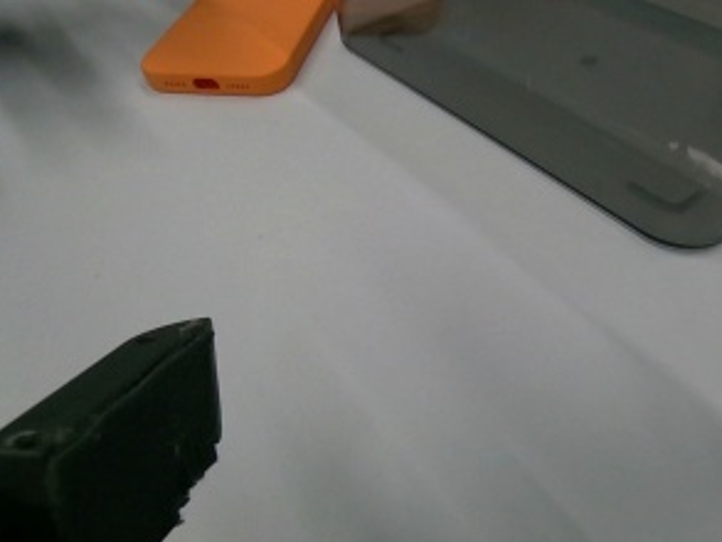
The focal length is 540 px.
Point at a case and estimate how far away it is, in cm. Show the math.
Position in the image: (237, 43)
Edge pixels: (151, 48), (311, 48)
Apparent span = 311 - 151 = 160 px
Physical span ~ 8.1 cm
Depth = focal length * physical span / apparent span = 540 * 8.1 / 160 = 27.3 cm
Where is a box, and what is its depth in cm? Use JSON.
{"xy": [644, 87], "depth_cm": 24.9}
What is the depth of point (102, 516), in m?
0.06
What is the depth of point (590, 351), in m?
0.16
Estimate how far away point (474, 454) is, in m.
0.14
